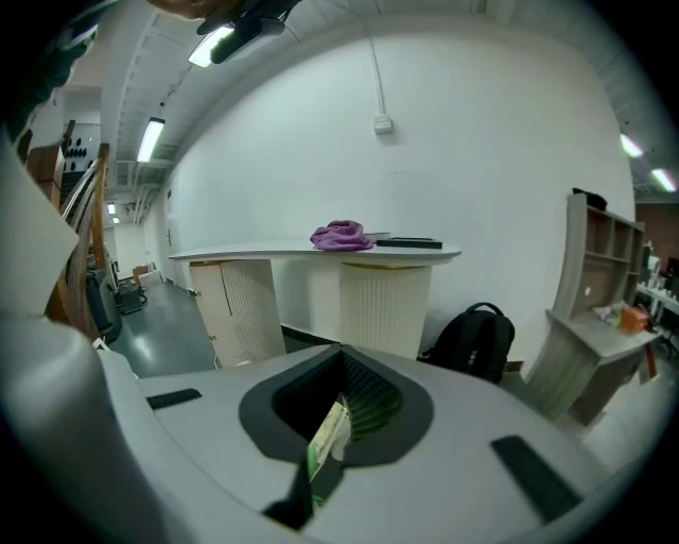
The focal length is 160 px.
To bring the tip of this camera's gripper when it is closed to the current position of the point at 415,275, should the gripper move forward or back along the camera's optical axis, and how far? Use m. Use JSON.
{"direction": "forward", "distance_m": 0.244}

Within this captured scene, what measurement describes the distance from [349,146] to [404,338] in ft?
2.899

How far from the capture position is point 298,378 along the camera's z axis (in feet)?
0.224

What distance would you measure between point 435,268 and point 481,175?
0.480 metres

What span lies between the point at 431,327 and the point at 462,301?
0.683 ft

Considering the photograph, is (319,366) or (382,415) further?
(319,366)

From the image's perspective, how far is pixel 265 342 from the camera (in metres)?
0.685

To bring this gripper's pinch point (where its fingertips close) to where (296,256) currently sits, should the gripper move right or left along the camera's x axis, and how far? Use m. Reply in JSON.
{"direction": "left", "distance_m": 0.098}

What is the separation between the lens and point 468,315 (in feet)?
1.734

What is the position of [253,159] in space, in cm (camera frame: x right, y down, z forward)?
(-65.1, -80.4, 93.7)

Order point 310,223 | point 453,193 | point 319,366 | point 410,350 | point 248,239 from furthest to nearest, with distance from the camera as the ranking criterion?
point 248,239
point 310,223
point 453,193
point 410,350
point 319,366

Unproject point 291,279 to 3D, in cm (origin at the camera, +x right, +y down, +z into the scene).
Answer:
(-33.6, 6.0, 101.4)

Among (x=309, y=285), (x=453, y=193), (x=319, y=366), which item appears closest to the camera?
(x=319, y=366)

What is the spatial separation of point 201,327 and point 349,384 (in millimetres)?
1736

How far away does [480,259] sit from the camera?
0.601 meters

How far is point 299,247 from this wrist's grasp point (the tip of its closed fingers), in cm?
33.1

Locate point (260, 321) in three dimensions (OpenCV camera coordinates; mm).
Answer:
(-370, 227, 657)

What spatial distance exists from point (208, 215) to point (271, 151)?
982 millimetres

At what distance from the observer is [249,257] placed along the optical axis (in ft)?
1.305

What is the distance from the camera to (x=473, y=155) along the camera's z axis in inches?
19.85

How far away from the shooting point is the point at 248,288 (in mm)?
599

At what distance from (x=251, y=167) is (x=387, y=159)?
94.7 centimetres

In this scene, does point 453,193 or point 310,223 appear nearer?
point 453,193

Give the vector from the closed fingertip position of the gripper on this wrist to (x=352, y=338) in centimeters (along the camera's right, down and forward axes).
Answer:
(3.6, 14.3, 33.8)

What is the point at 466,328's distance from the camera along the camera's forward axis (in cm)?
50.3

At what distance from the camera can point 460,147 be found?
20.32 inches

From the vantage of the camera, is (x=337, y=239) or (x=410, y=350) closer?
(x=337, y=239)
